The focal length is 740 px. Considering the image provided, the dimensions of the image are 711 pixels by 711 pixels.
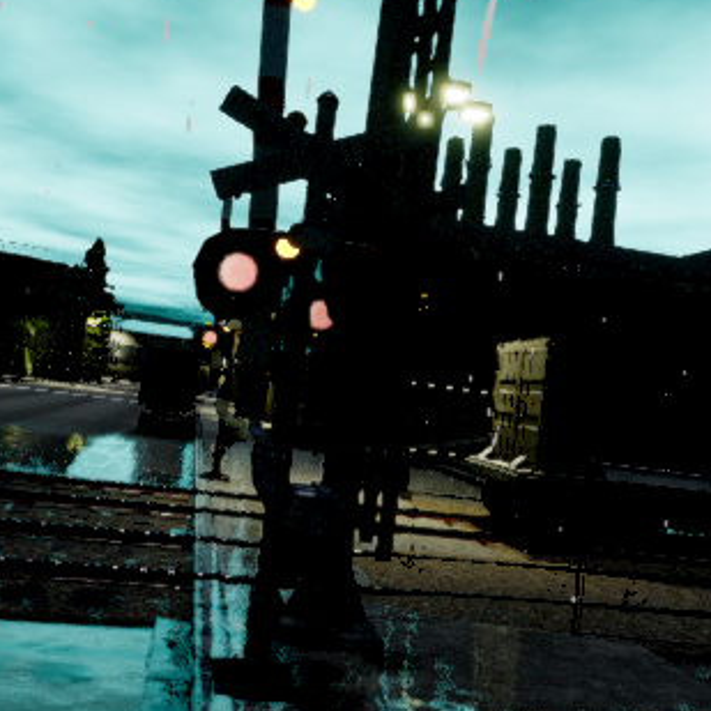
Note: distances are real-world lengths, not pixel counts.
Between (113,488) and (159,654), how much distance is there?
27.9 feet

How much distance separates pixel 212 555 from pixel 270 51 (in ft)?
22.7

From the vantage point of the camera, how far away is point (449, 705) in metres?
6.49

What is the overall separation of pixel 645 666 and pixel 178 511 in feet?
26.6

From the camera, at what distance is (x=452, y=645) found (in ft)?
26.6

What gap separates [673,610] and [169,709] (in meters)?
7.42

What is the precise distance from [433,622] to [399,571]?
7.20 ft

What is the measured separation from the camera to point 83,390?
217 feet

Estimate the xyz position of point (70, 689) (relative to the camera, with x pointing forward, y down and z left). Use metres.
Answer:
(6.24, 2.85, 2.46)

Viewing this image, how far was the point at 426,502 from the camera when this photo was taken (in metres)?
20.4

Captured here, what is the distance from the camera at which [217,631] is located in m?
7.35

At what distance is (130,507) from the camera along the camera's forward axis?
13.1m

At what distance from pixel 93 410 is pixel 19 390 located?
1478 centimetres

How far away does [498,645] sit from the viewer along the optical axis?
8.34m

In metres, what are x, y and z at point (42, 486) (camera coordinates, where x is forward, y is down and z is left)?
(14.44, 2.62, 6.31)

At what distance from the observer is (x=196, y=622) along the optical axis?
24.7ft

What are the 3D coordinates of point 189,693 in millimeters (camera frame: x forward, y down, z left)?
(6343, 2907, 1448)

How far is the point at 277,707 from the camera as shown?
5.91 metres
